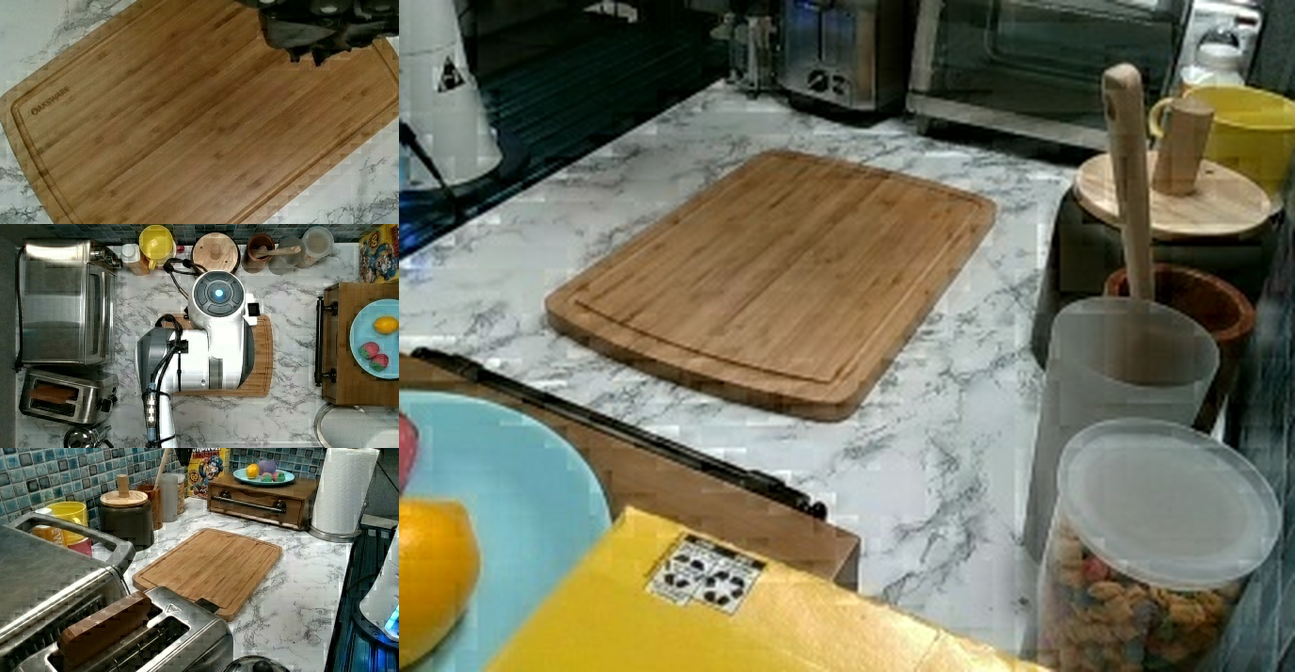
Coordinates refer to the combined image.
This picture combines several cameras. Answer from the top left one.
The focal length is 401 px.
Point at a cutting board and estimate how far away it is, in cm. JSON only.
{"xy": [202, 138], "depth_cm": 45.1}
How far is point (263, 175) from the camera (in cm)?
44.3
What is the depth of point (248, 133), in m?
0.451
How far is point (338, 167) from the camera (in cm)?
46.2
